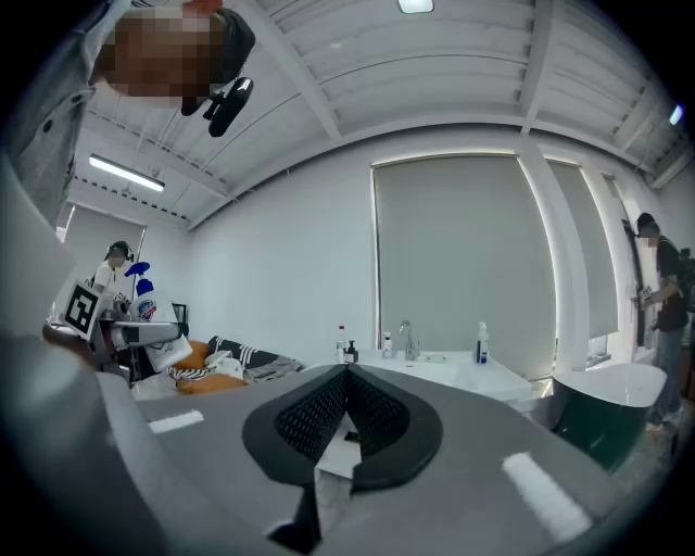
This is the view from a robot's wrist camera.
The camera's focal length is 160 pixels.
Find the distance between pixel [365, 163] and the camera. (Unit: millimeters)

1378 millimeters

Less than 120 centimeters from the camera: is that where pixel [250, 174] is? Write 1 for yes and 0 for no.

0

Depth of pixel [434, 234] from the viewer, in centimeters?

120.4 centimeters

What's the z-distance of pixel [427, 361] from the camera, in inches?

33.9 inches

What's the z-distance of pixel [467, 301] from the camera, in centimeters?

104.3 centimeters

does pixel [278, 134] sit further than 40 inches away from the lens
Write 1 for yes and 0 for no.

1

